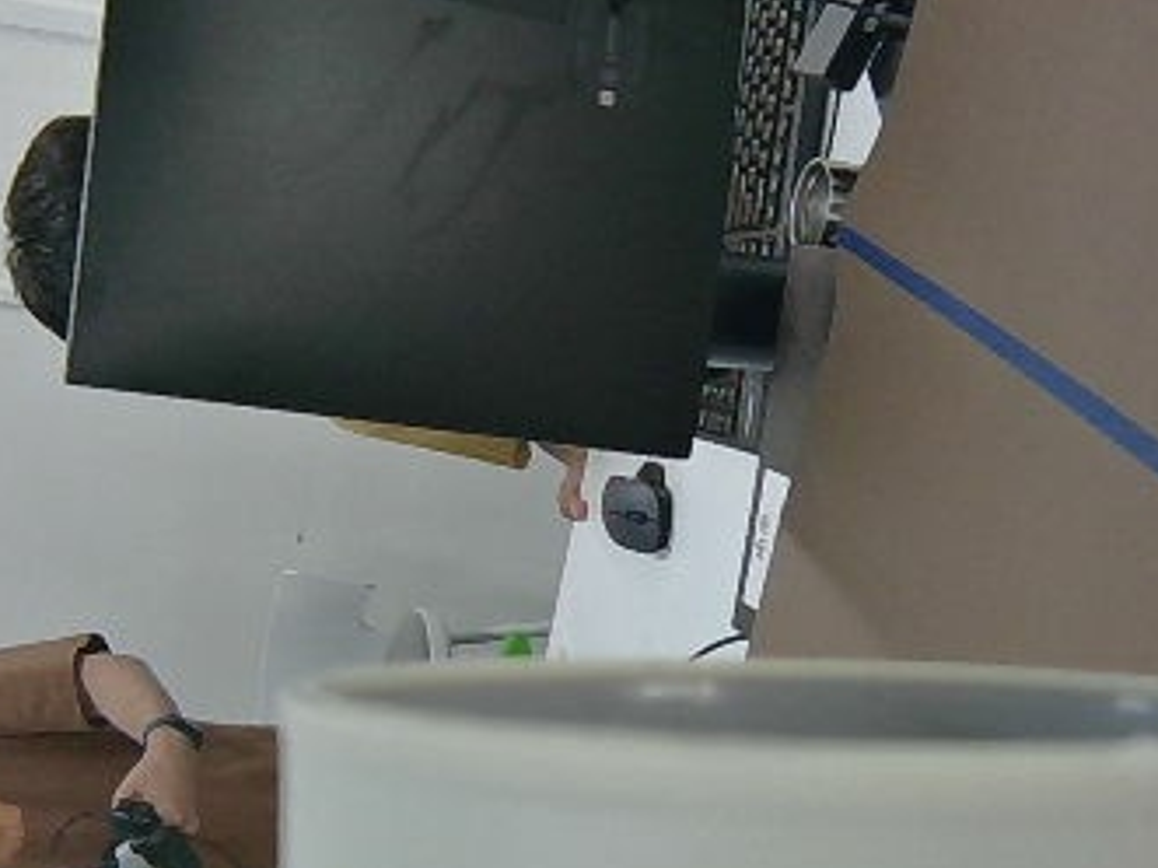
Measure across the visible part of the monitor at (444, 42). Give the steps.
True size ~ 31.4 cm
Opposite edges: (108, 3), (737, 76)
Apparent size = sqrt((737 - 108)**2 + (76 - 3)**2) = 633 px
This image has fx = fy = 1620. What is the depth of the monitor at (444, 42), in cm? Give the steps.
Distance from the camera = focal length * true size / apparent size = 1620 * 31.4 / 633 = 80.4 cm
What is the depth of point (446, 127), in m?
0.80
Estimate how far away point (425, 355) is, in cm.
80.1
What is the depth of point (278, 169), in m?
0.77
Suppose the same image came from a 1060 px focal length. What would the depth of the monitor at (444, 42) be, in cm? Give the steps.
Distance from the camera = focal length * true size / apparent size = 1060 * 31.4 / 633 = 52.6 cm
